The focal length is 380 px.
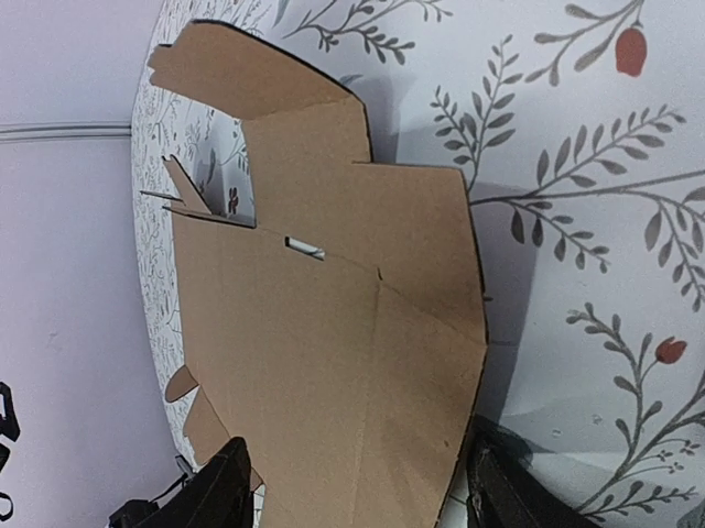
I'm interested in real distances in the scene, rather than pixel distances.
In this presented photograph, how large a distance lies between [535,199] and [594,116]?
2.3cm

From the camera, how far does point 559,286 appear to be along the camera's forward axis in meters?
0.07

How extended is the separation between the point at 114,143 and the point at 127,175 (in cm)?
9.0

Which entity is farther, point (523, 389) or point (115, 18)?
point (115, 18)

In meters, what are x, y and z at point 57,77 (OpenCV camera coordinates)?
(-0.554, -0.345, 0.490)

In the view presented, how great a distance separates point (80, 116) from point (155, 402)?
631 millimetres

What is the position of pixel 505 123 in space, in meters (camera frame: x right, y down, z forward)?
(0.036, -0.033, 0.080)

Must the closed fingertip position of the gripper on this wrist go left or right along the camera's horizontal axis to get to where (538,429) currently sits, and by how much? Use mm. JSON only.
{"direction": "right", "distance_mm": 44}

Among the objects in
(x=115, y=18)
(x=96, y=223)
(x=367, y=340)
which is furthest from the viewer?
(x=96, y=223)

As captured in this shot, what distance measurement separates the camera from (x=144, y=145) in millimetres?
509

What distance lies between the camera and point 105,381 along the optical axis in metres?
0.61

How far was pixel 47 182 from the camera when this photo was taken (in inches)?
23.86

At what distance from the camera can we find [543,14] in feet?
0.22

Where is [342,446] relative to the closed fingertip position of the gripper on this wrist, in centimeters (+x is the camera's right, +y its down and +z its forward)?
(-0.6, 2.2, 4.8)

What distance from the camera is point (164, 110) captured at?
0.38 m

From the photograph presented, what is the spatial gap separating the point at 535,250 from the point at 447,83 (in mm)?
50

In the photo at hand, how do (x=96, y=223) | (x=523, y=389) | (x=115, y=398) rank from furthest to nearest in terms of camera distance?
(x=96, y=223), (x=115, y=398), (x=523, y=389)

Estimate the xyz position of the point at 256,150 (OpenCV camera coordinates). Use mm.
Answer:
(-44, -51, 161)

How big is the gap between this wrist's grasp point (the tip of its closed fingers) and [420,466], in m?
0.02

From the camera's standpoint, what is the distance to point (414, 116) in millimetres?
102

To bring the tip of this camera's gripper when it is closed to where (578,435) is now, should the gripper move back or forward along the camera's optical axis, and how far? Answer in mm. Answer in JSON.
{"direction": "back", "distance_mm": 23}

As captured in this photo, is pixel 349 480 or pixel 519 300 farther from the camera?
pixel 349 480

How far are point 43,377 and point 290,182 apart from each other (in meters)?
0.74

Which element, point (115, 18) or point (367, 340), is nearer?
point (367, 340)

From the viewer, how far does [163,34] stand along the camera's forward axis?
40.6 cm

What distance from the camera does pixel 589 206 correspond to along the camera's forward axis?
0.220 feet

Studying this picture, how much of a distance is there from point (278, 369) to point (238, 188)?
4.03 inches
